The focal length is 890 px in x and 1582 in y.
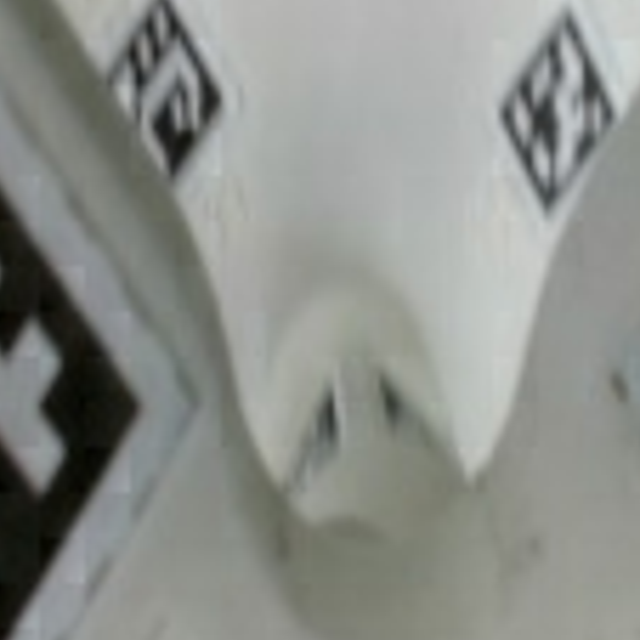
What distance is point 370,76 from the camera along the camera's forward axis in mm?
201

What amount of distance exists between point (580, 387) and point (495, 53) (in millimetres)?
144

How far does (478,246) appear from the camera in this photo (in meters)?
0.209

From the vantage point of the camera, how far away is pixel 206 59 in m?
0.198

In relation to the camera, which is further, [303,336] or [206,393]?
[303,336]

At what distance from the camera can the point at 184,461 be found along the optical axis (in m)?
0.062

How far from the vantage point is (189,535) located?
6.3 cm

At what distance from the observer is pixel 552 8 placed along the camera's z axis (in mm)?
200

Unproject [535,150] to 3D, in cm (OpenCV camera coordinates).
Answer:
(4.9, -2.2, 20.6)

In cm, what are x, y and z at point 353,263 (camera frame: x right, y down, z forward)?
(0.8, -0.7, 20.8)

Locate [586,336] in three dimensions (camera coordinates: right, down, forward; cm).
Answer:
(1.9, 0.1, 6.3)

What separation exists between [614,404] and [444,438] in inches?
4.62

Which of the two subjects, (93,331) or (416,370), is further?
(416,370)

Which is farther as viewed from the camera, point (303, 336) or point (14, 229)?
point (303, 336)

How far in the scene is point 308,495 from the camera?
15.7cm

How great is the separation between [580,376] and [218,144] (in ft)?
0.478

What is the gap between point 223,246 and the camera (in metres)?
0.205

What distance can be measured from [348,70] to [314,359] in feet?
0.121

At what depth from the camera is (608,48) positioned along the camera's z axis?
0.203 m
